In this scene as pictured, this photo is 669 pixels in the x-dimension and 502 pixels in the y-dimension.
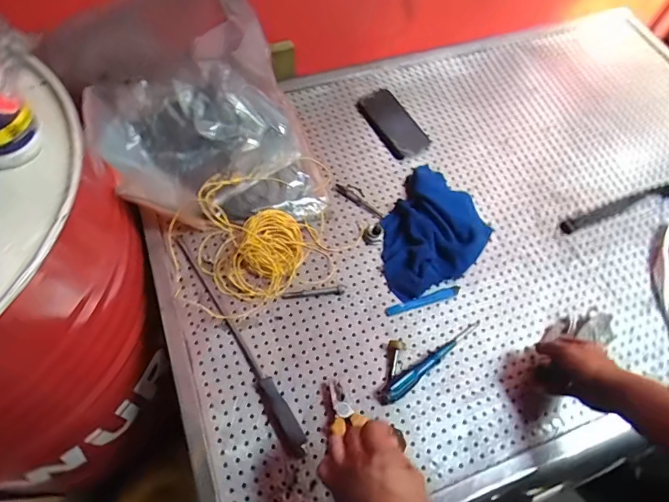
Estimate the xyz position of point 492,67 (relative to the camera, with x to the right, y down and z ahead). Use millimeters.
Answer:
(378, -441, 1070)

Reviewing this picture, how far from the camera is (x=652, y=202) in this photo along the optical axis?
930mm

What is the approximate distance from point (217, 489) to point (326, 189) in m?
0.510

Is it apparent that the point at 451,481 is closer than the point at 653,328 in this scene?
Yes

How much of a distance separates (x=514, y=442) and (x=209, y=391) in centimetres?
44.1

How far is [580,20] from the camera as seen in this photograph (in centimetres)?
140.7

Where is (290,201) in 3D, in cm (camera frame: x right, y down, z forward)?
(-7.7, -8.8, 78.9)

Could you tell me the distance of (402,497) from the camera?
15.93 inches

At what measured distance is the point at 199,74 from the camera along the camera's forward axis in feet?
2.620

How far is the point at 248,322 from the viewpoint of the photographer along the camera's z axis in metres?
0.697

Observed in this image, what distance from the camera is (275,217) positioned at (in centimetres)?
74.4

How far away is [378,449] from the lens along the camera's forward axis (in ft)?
1.424

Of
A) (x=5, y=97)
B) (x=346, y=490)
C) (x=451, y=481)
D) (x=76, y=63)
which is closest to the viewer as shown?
(x=346, y=490)

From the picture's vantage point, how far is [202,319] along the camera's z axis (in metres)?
0.687

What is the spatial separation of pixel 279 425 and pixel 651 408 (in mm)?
470

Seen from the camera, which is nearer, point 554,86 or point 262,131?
point 262,131

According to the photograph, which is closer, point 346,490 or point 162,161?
point 346,490

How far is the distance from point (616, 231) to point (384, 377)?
1.871 feet

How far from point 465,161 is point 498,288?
28.0cm

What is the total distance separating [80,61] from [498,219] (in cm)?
87.0

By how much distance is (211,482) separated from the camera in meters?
0.587

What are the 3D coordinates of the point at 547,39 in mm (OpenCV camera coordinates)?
(592, -587, 1239)

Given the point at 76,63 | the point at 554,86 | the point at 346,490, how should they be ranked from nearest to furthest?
the point at 346,490 → the point at 76,63 → the point at 554,86
